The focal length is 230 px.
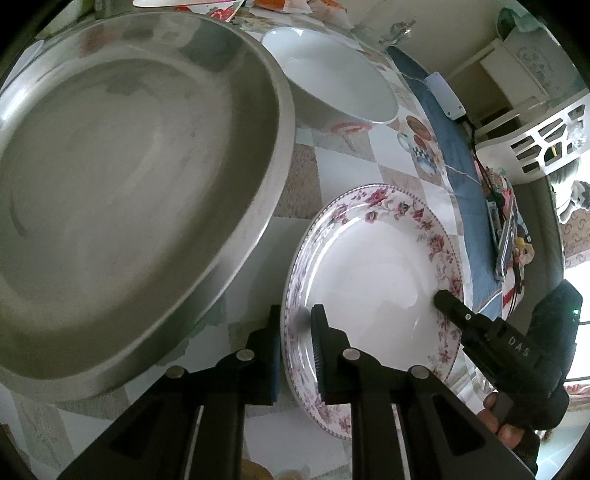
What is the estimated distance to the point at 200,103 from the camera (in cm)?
10.3

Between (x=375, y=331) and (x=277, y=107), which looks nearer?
(x=277, y=107)

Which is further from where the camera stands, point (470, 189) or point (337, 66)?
point (470, 189)

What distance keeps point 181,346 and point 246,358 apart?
0.172ft

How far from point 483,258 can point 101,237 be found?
1.415 feet

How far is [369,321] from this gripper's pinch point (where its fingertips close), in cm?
5.7

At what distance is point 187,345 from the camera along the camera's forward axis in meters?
0.104

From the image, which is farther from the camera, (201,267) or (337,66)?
(337,66)

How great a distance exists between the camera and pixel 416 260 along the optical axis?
17.5cm

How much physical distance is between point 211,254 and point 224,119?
0.082 meters

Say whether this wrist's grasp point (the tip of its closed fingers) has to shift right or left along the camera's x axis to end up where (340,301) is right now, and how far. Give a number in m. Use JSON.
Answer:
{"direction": "right", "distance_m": 0.030}

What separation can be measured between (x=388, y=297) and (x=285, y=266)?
8.4 cm

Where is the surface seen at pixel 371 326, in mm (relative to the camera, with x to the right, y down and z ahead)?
(55, 52, 148)

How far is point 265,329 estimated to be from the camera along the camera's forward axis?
0.315ft

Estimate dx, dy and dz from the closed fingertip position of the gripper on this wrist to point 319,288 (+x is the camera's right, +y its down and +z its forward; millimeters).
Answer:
(15, -14, 5)

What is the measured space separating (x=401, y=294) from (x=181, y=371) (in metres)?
0.161

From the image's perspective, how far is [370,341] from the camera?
0.475 feet

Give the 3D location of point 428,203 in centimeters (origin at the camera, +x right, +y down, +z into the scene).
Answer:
(14.6, -5.4, 21.1)

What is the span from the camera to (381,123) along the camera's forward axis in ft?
0.394

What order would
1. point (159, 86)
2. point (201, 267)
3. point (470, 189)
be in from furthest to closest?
point (470, 189) → point (159, 86) → point (201, 267)

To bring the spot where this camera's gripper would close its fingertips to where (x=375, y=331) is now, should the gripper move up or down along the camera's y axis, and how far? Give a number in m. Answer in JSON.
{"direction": "down", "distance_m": 0.021}

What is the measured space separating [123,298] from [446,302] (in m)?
0.224

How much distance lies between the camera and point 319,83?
14.7cm

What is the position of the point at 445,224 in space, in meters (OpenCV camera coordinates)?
(0.177, -0.034, 0.220)

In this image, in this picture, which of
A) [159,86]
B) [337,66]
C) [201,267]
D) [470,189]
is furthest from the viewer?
[470,189]

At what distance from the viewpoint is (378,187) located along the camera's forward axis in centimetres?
14.5

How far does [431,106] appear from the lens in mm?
303
